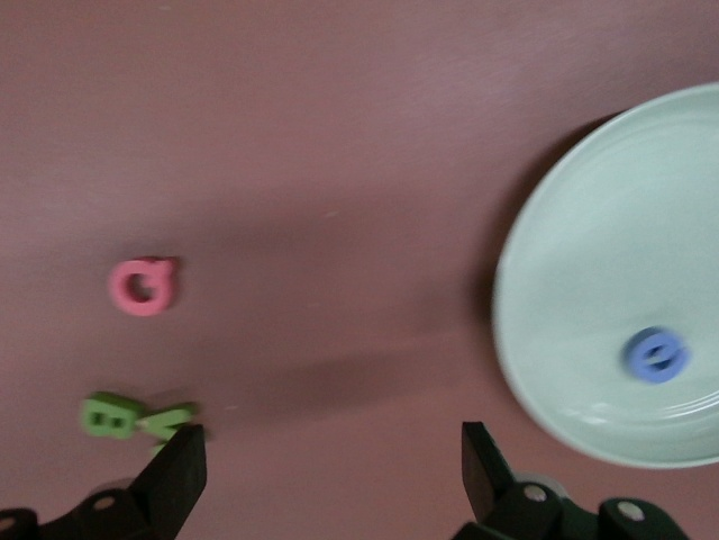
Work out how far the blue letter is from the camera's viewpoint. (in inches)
9 inches
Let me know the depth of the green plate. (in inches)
9 inches
